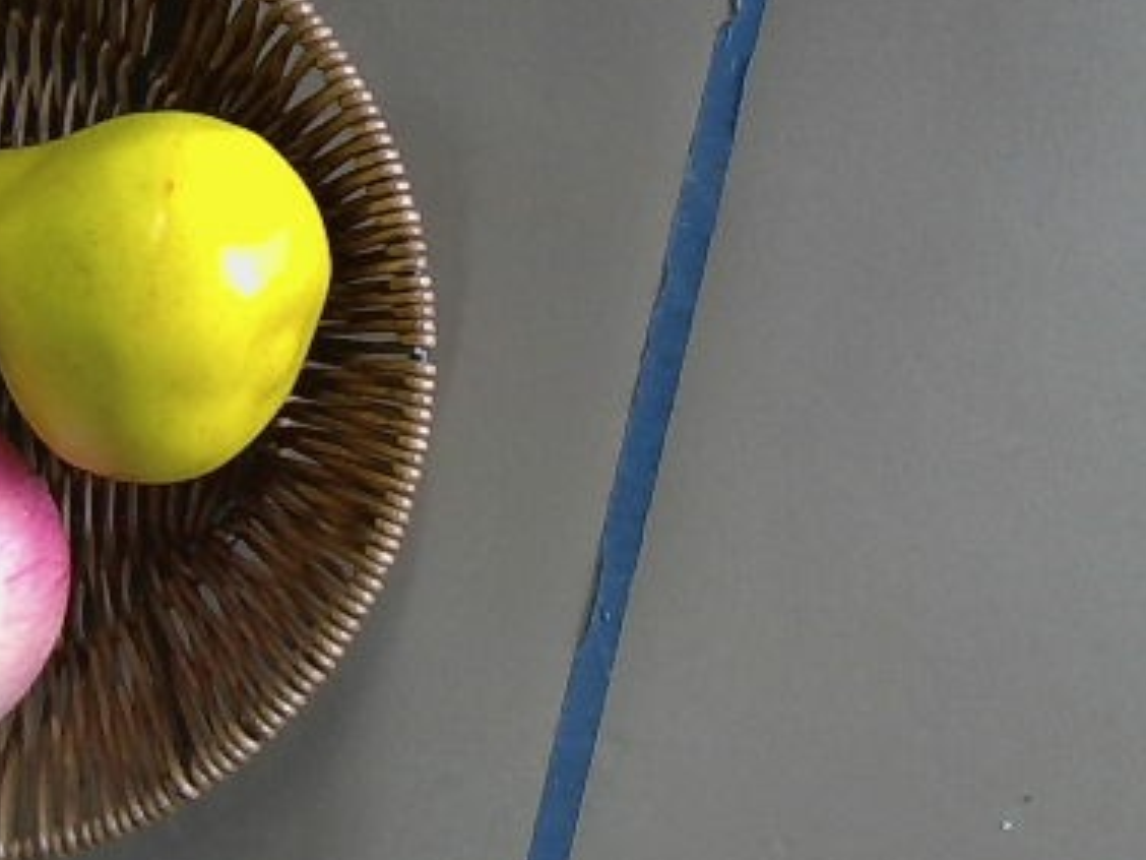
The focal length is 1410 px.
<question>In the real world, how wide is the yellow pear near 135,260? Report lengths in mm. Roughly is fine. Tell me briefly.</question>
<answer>Something like 72 mm.</answer>
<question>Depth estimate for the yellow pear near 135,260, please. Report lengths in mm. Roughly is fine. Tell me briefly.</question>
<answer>268 mm from the camera.</answer>
